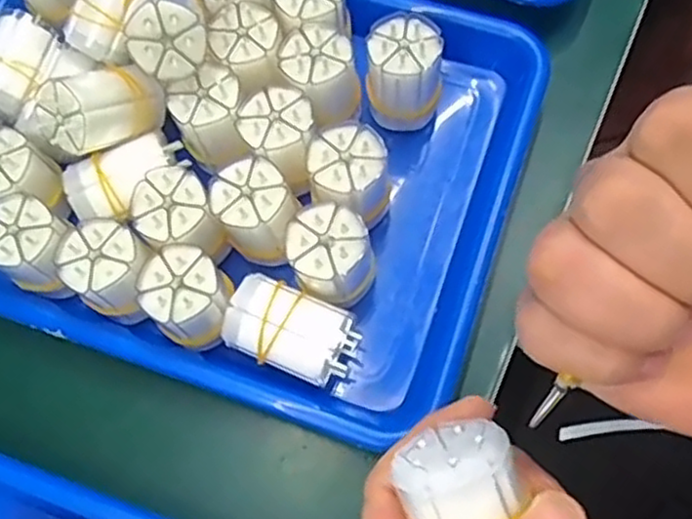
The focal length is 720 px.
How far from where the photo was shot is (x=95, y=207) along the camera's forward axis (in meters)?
0.374

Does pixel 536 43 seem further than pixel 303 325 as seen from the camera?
Yes

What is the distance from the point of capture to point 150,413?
0.376 meters

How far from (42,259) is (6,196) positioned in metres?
0.039

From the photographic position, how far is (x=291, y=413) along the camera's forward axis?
0.346 m

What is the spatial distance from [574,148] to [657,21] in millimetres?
878

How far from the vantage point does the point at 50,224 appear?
1.145ft

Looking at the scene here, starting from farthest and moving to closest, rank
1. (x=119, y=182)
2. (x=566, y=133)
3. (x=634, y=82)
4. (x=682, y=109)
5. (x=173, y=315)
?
(x=634, y=82), (x=566, y=133), (x=119, y=182), (x=173, y=315), (x=682, y=109)

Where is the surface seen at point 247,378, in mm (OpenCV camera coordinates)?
(-49, 59, 355)

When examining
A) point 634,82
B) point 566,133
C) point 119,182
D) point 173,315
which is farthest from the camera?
point 634,82

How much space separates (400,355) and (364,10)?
202 mm

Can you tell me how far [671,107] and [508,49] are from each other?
0.257m

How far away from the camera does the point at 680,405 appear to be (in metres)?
0.205

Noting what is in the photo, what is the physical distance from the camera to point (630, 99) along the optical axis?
4.117 feet

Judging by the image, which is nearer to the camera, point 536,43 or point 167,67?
point 167,67

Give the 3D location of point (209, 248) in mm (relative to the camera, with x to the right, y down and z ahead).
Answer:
(-71, -6, 375)

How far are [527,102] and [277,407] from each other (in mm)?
214

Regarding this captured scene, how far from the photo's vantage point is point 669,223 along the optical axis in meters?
0.169

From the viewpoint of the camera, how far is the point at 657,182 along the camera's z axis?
17.1 cm

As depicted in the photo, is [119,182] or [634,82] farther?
[634,82]

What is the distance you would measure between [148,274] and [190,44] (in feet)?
0.371

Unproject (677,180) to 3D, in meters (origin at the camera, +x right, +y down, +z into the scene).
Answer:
(0.079, -0.019, 0.170)

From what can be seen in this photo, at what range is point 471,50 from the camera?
41.6 centimetres
